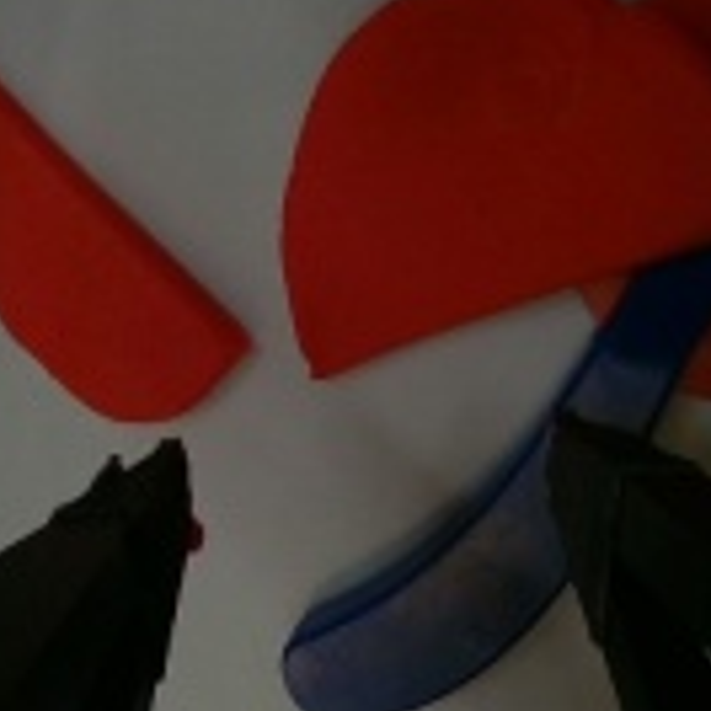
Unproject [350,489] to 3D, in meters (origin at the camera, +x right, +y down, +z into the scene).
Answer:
(-0.002, 0.025, 0.209)

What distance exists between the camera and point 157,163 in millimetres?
206

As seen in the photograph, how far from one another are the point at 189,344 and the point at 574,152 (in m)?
0.11

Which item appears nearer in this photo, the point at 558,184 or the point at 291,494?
the point at 558,184

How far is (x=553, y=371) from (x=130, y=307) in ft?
0.37

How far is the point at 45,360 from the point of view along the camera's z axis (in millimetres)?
246

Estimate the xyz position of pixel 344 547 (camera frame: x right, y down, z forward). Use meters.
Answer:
(-0.003, 0.037, 0.217)

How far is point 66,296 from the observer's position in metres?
0.23

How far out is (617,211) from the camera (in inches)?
5.95

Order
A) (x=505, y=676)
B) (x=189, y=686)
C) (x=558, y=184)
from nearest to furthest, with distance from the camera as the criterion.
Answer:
(x=558, y=184), (x=505, y=676), (x=189, y=686)

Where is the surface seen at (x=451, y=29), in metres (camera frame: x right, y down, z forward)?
(0.018, -0.046, 0.158)

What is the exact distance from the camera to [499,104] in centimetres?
15.7

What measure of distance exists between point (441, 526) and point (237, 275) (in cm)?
6.7

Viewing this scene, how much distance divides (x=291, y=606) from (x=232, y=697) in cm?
4.4

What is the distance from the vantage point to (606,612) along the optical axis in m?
0.13

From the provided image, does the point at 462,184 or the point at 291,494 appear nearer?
the point at 462,184

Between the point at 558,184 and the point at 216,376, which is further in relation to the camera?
the point at 216,376

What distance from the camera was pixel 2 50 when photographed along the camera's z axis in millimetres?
220

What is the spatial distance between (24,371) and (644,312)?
19.0 centimetres

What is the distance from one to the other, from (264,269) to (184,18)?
4.7 centimetres

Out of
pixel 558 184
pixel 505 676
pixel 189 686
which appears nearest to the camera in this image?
pixel 558 184

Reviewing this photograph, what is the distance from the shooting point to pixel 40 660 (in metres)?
0.09

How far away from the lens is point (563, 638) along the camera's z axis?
19.1cm
